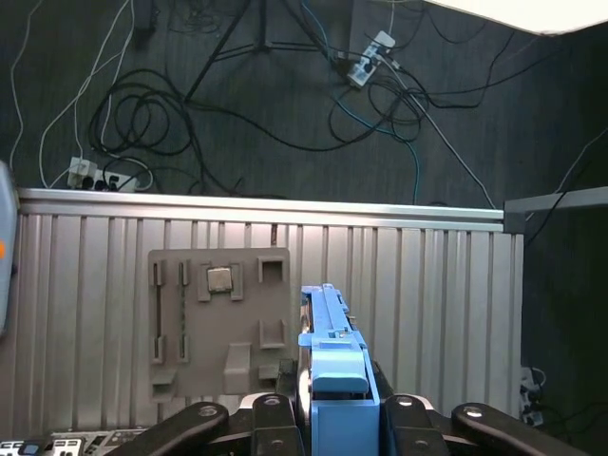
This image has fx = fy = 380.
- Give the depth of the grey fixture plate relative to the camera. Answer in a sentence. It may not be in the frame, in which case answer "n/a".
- The camera is separated from the grey fixture plate by 55.7 cm.
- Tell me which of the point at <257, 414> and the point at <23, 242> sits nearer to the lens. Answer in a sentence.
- Depth-wise, of the point at <257, 414> and the point at <23, 242>, the nearer is the point at <257, 414>.
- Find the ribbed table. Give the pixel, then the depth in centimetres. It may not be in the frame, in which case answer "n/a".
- <427, 304>, 60.6 cm
